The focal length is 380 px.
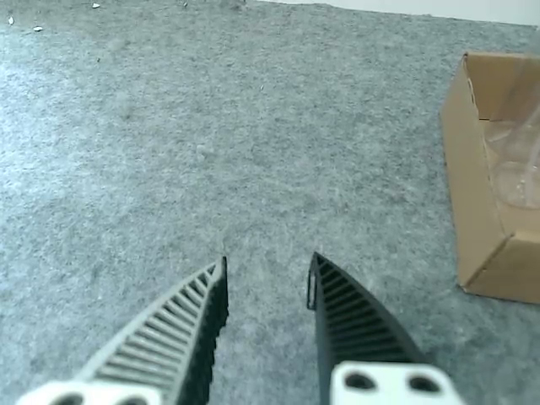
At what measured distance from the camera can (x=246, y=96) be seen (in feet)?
1.10

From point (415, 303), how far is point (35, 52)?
42.3 cm

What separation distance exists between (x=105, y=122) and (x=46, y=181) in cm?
6.9

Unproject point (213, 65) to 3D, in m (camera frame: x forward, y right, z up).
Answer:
(0.364, -0.053, 0.135)

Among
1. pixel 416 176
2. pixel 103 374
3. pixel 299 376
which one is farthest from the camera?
pixel 416 176

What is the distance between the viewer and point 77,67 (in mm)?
371

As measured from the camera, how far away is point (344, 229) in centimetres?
24.8

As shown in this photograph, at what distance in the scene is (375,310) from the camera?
0.10m

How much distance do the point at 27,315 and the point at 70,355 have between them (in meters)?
0.04

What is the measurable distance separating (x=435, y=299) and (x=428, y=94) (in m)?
0.19

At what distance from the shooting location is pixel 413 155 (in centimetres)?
28.7

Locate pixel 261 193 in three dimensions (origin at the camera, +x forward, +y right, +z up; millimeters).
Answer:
(268, -6, 9)

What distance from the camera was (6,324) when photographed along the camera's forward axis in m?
0.22

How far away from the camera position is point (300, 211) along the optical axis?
0.845 feet

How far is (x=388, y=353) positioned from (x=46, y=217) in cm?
25.4

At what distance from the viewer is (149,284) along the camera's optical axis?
22.9cm

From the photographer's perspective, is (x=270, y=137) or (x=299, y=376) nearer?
(x=299, y=376)

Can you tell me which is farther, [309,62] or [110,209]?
[309,62]

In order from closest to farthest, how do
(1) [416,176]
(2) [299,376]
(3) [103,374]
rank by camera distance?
(3) [103,374] → (2) [299,376] → (1) [416,176]

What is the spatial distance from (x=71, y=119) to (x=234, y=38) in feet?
0.59

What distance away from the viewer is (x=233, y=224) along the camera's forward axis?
0.25 meters

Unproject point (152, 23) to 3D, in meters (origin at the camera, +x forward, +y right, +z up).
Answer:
(0.413, -0.127, 0.198)

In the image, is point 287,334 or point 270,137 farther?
point 270,137
